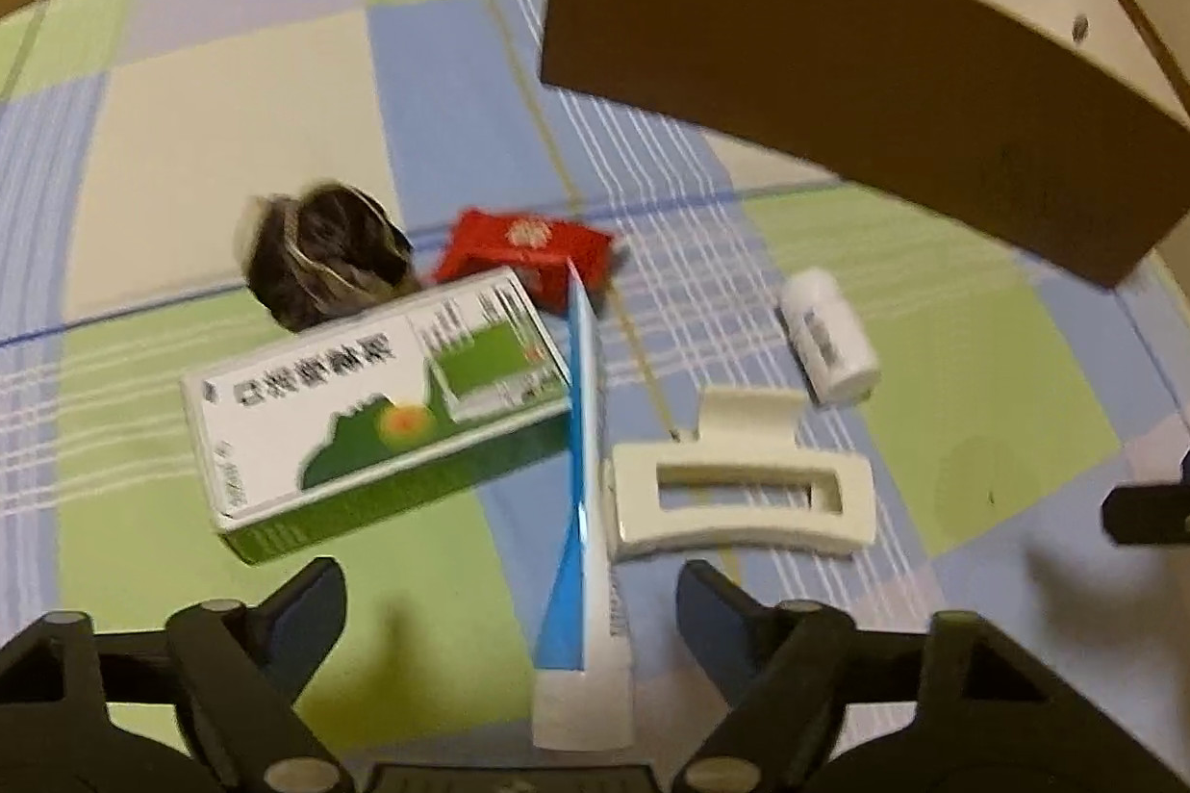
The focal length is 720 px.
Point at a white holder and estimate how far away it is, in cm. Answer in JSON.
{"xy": [744, 445], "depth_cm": 21.3}
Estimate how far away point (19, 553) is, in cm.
20.4
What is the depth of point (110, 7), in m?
0.35
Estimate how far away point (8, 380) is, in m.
0.23
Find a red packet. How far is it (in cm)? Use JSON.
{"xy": [535, 245], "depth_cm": 24.7}
